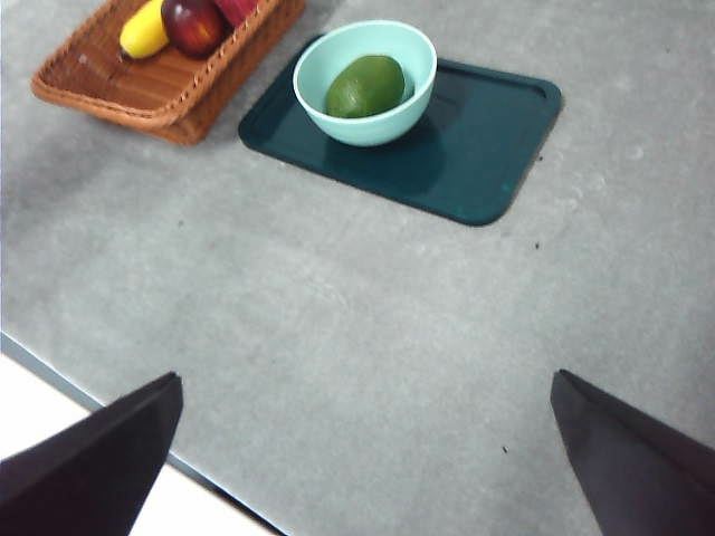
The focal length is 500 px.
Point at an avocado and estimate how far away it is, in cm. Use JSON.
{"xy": [364, 87], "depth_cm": 41.3}
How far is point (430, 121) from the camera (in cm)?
45.4
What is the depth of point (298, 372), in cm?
35.8
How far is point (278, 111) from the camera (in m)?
0.493
